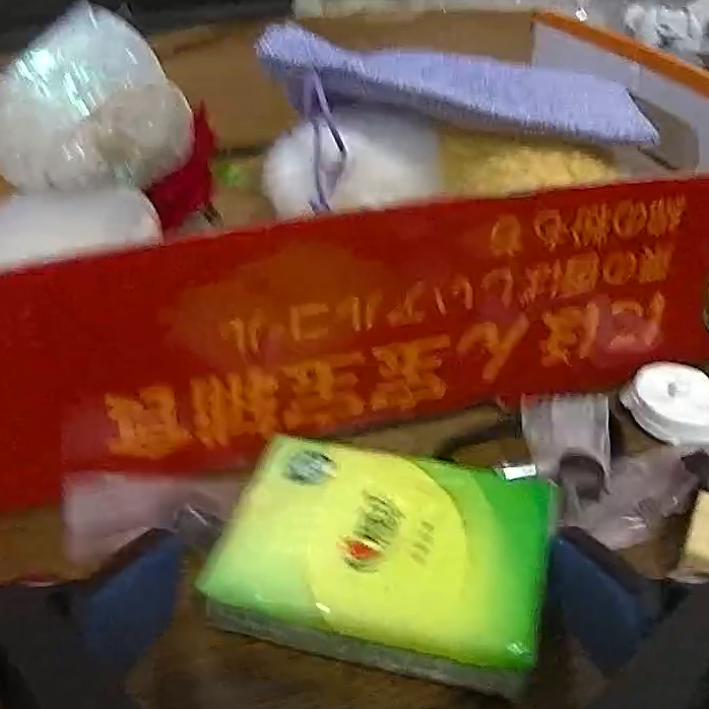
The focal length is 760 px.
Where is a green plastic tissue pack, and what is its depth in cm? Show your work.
Pixel: (385, 559)
Edges: (228, 520), (545, 591)
Size in the image = sqrt((545 - 228)^2 + (591 - 520)^2) = 325 px
Actual size ≈ 6.6 cm
Distance = focal length * actual size / size in the image = 760 * 6.6 / 325 = 15.4 cm
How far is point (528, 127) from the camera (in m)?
0.236
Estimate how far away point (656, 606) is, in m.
0.104
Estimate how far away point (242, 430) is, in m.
0.185
